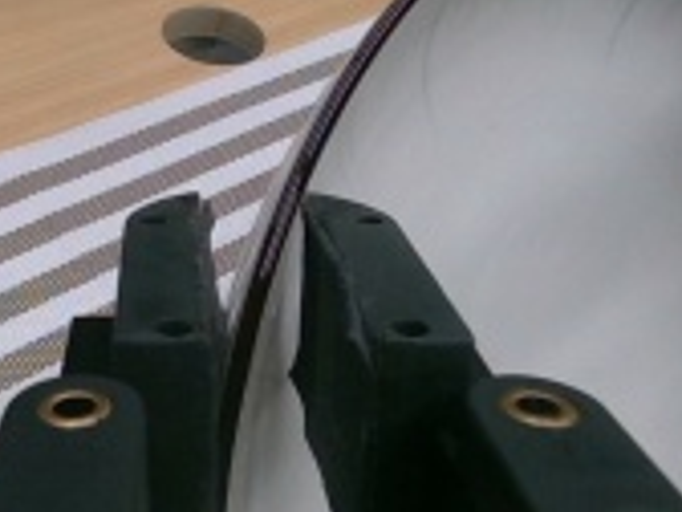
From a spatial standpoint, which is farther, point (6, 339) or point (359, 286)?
point (6, 339)

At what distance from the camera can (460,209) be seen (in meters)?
0.14

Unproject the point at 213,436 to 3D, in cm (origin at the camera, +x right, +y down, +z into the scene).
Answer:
(-1.1, 1.6, 7.7)

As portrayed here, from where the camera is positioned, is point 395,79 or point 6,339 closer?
point 395,79

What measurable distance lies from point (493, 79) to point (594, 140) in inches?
1.32

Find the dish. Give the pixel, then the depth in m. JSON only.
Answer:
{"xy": [623, 302], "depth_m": 0.178}

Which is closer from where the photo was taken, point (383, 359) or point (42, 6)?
point (383, 359)

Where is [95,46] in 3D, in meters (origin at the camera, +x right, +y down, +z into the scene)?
(-0.110, -0.094, 0.382)

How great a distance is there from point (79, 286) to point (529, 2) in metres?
0.19

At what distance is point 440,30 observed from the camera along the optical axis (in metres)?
0.12

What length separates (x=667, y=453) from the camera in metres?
0.18

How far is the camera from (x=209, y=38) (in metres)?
0.41

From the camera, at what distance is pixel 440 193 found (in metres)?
0.14

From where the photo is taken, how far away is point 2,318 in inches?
10.58

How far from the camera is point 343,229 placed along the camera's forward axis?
9.6 cm

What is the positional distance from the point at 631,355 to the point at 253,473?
101mm

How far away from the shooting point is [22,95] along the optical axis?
13.60 inches

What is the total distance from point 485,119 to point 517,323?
3.8 cm
